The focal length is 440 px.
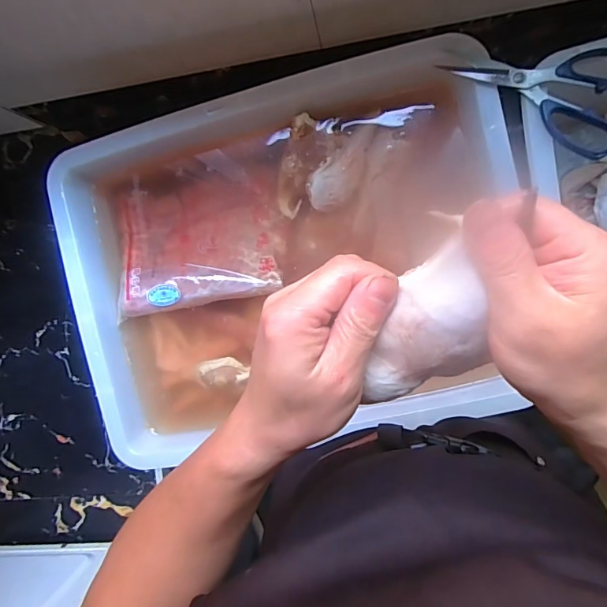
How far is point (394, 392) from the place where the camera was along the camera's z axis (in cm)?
25.0

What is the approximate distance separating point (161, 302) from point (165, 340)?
7.5cm

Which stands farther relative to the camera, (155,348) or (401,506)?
(155,348)

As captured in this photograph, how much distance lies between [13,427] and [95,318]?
32.0cm

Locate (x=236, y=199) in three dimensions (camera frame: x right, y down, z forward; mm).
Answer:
(-81, -127, 542)

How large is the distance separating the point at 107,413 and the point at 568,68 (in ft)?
1.958

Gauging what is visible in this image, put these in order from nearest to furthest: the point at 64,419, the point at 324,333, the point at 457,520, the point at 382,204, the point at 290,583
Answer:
the point at 324,333 < the point at 290,583 < the point at 457,520 < the point at 382,204 < the point at 64,419

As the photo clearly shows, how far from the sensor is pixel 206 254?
54.6cm

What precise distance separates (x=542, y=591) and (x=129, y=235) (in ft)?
1.710

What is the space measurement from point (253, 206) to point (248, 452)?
35.5cm

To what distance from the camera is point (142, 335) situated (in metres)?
0.575

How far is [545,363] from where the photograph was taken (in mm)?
201

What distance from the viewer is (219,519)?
0.277 metres

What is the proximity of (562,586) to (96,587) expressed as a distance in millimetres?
301

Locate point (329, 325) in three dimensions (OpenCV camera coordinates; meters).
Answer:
(0.013, 0.011, 0.230)

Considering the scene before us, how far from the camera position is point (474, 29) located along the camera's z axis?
511 millimetres

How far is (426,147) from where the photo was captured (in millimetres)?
509

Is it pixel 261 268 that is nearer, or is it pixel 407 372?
pixel 407 372

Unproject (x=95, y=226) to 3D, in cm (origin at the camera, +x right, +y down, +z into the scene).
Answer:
(-24.9, -9.2, 53.2)

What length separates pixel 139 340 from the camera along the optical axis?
576mm

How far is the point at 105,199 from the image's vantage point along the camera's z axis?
54.0cm

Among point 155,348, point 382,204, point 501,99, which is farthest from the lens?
point 155,348
